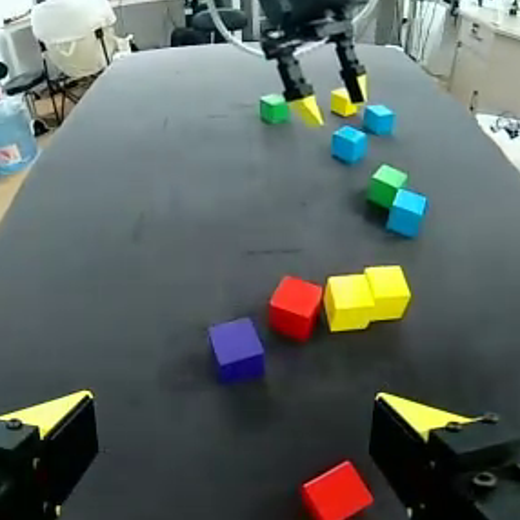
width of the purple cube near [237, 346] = 31 mm
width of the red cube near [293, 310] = 35 mm
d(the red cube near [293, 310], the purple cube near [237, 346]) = 48 mm
